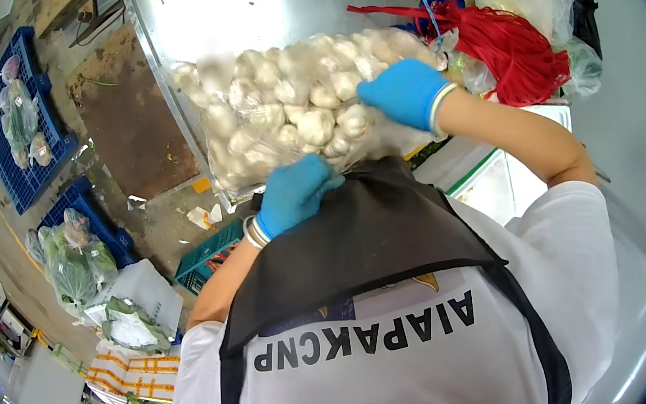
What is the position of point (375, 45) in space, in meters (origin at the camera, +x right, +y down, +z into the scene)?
(0.096, -0.268, 0.379)

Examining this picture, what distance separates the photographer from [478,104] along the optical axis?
0.802 ft

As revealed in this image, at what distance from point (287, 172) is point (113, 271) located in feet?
5.650

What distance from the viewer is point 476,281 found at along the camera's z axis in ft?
0.516

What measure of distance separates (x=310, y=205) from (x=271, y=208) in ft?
0.167

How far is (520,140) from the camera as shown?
0.242 m

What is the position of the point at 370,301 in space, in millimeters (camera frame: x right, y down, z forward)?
(38, 76, 185)

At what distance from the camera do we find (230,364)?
17.4 cm

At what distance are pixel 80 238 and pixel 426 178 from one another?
1.946 m

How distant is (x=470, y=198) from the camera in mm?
937

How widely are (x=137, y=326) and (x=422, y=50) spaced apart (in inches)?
70.71

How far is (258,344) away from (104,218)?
1.825 m

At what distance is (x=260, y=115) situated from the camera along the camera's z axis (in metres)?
0.366

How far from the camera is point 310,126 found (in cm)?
37.2

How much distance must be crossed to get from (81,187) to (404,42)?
6.744ft

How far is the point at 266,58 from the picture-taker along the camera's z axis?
14.41 inches

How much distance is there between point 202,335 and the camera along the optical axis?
9.94 inches

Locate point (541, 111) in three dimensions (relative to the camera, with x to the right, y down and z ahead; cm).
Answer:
(70.4, -27.5, 55.3)
